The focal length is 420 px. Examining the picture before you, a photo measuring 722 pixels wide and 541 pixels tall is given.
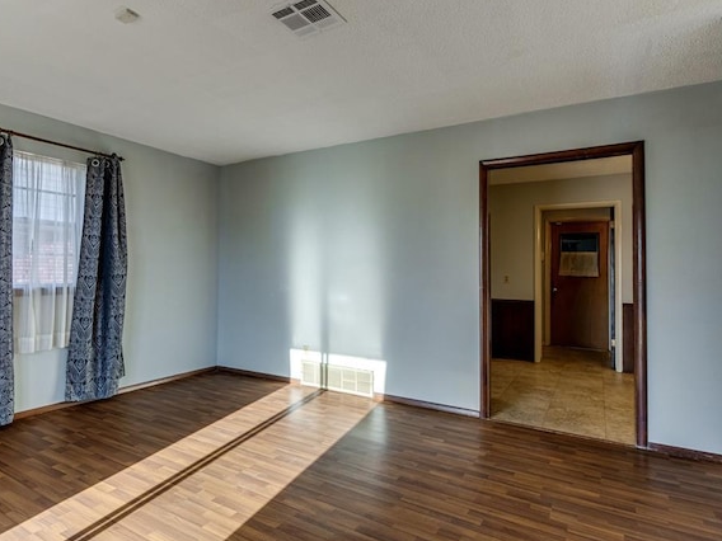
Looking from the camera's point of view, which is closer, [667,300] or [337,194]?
[667,300]

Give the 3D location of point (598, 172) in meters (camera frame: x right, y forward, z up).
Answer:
(3.00, 5.34, 1.24)

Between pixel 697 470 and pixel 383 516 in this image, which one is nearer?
pixel 383 516

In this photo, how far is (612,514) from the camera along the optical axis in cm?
210

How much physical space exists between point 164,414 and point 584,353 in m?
5.74

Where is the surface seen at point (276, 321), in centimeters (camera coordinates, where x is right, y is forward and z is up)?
(-96, 469, -59)

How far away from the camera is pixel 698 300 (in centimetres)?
279

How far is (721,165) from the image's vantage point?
2.75 metres

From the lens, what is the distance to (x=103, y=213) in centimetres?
388

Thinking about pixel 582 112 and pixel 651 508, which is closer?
pixel 651 508

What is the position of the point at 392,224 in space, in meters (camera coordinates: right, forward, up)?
(0.29, 3.97, 0.44)

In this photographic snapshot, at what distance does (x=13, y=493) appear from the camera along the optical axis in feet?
7.37

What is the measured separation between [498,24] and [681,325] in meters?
2.29

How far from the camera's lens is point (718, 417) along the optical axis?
107 inches

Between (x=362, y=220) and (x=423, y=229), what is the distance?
0.65 meters

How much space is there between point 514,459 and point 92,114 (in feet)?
13.8

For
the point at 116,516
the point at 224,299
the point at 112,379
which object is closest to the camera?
the point at 116,516

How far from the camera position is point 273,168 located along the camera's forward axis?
4.73m

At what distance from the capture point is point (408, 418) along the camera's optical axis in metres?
3.49

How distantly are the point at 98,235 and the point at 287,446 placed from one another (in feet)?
8.47

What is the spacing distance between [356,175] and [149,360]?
9.49ft

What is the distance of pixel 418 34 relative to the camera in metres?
2.29

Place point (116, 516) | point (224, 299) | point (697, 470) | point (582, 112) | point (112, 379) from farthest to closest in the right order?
1. point (224, 299)
2. point (112, 379)
3. point (582, 112)
4. point (697, 470)
5. point (116, 516)
